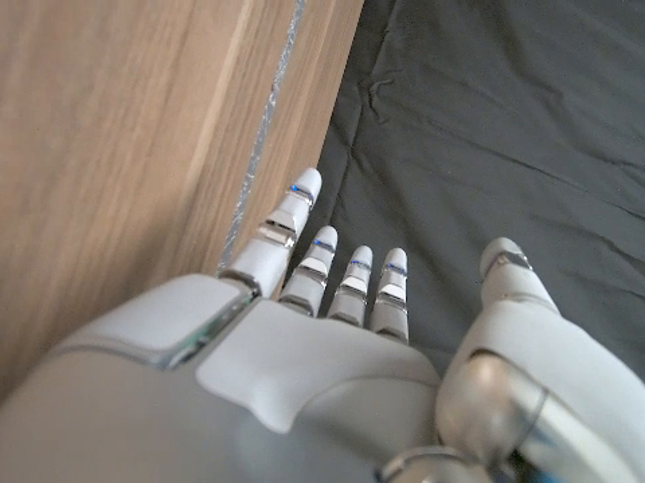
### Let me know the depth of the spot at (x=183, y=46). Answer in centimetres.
16.3 centimetres

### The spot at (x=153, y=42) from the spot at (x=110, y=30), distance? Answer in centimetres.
2.2 centimetres

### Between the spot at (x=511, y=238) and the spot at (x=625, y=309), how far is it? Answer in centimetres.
27.2 centimetres

